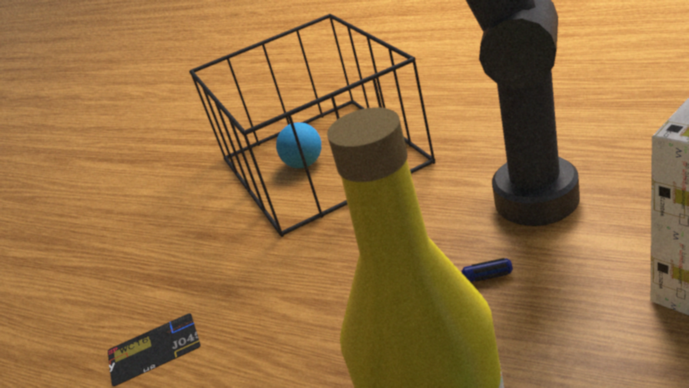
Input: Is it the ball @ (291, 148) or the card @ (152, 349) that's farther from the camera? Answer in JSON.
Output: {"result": "ball"}
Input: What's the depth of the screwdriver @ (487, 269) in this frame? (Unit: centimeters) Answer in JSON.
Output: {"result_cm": 61.3}
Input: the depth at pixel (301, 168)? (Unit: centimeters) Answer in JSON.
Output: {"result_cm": 85.6}
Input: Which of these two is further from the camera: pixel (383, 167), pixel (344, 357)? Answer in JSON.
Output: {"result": "pixel (344, 357)"}
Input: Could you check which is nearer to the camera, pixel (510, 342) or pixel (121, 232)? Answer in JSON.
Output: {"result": "pixel (510, 342)"}
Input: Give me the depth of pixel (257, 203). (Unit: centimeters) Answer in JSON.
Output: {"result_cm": 81.2}
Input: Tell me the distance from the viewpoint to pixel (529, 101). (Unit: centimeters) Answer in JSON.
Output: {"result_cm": 60.5}
